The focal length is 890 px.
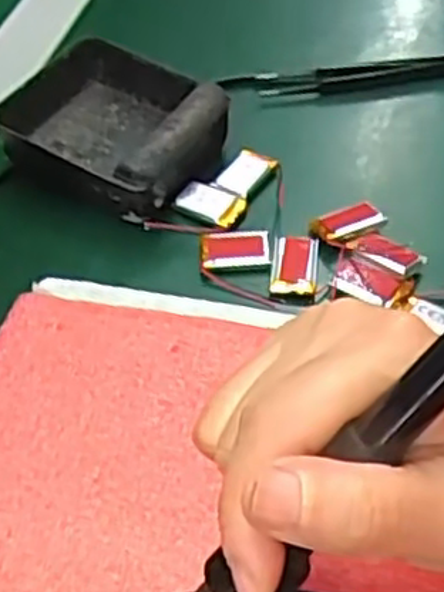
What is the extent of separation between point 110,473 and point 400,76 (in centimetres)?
28.2

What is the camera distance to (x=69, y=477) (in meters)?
0.33

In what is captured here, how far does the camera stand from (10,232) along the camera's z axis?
0.42 metres

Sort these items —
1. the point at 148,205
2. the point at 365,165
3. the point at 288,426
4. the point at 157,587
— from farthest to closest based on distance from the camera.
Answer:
the point at 365,165 → the point at 148,205 → the point at 157,587 → the point at 288,426

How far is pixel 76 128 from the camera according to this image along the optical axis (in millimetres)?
464

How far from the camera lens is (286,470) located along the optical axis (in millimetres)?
200

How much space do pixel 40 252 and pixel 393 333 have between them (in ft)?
0.76

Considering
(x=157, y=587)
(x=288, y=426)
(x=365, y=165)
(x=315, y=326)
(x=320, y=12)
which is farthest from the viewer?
(x=320, y=12)

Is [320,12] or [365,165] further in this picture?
[320,12]

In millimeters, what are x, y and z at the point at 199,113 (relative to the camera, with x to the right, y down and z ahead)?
(-10, -87, 421)

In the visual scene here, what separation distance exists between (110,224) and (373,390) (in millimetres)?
236

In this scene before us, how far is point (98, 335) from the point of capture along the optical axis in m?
0.37

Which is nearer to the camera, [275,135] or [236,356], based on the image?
[236,356]

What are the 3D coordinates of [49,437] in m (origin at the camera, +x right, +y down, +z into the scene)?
(-0.064, 0.053, 0.343)

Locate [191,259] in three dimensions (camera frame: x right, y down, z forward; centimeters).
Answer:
(-1.4, -1.7, 40.6)

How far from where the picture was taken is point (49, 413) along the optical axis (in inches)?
13.76

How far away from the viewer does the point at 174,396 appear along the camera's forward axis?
35.1cm

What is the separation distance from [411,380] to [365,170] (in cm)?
26.8

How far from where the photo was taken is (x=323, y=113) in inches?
19.14

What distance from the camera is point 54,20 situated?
0.85m

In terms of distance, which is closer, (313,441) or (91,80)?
(313,441)

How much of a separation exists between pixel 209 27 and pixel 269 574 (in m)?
0.71

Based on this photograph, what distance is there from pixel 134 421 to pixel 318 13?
57.7 centimetres
